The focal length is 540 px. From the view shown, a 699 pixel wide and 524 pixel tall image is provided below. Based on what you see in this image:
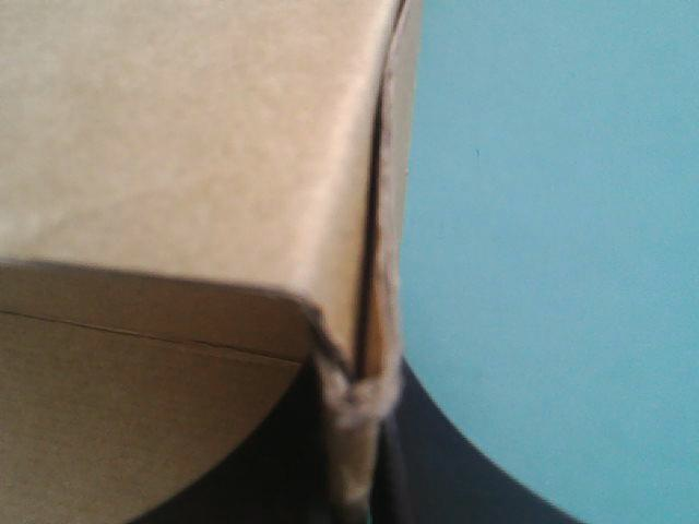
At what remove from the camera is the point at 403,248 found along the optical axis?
0.337 meters

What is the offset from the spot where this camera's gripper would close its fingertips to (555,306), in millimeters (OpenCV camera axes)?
(123, 10, 205)

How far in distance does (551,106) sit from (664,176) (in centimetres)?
8.3

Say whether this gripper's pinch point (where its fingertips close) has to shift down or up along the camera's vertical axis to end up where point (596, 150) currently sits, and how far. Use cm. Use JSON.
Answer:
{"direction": "up", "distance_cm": 8.8}

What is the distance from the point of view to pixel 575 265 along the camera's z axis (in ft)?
1.092

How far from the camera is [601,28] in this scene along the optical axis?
14.81 inches

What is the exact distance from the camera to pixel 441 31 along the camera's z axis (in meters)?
0.381

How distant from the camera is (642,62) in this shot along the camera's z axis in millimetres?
368

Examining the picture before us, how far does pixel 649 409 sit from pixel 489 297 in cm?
10.8

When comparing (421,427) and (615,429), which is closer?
(421,427)

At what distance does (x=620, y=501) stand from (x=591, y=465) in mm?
24

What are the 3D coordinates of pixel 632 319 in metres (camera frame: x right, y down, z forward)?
(0.169, 0.049, 0.324)

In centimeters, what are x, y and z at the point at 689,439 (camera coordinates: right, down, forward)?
(19.3, 11.5, 30.7)

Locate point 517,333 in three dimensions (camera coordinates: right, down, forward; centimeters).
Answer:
(10.1, 5.8, 32.3)

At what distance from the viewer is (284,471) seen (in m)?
0.071

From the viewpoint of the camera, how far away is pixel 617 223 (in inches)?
13.35

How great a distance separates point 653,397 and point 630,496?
5.6 cm

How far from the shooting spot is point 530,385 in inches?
12.43

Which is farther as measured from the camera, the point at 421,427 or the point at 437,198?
the point at 437,198

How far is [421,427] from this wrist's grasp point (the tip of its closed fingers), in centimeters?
4.0

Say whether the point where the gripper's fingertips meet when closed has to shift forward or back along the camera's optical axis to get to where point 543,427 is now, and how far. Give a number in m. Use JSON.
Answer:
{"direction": "forward", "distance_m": 0.188}

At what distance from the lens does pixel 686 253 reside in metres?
0.334

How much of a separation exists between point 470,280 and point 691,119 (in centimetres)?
18.3

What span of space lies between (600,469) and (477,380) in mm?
81
